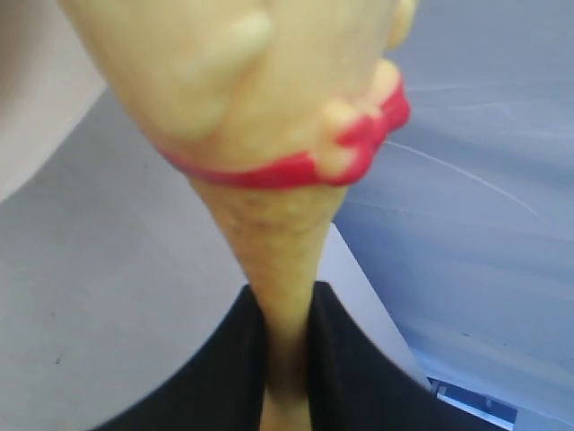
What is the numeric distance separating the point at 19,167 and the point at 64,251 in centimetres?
19.1

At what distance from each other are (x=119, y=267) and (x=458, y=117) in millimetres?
429

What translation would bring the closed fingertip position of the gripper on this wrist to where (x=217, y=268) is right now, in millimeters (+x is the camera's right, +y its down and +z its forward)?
(-72, 45, 352)

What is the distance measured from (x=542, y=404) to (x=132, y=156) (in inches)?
55.34

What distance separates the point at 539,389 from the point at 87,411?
1.232 m

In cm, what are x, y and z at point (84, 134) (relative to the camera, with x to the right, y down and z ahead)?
(-14.3, -4.4, 31.6)

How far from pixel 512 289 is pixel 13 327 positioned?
2.699ft

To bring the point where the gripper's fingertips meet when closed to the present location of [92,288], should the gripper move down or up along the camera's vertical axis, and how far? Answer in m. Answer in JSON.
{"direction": "down", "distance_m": 0.039}

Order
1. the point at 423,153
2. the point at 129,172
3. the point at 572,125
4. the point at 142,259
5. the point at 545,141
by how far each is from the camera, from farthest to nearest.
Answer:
the point at 423,153 > the point at 545,141 > the point at 572,125 > the point at 142,259 > the point at 129,172

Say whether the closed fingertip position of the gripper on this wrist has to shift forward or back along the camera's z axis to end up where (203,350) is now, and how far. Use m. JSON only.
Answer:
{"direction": "back", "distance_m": 0.037}

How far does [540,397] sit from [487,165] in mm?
969

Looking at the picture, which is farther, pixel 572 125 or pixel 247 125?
pixel 572 125

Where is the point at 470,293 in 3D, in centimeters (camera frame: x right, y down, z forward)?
(38.8, 20.3, 93.5)

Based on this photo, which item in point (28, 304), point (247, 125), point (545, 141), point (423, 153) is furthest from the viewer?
point (423, 153)

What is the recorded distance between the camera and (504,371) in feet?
3.968

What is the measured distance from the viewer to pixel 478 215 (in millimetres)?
710

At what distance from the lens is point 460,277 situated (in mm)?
905

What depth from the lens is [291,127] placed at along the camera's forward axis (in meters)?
0.066

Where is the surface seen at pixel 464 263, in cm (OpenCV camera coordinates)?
(34.2, 12.9, 85.2)

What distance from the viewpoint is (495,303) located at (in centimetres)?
91.4

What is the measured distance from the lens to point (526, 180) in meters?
0.590

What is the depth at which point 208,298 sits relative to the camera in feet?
1.533

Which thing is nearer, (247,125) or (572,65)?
(247,125)

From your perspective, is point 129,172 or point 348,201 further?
point 348,201

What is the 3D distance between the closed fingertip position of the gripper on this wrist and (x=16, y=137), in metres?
0.113

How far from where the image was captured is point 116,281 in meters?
0.359

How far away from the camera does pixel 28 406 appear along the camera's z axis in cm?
30.8
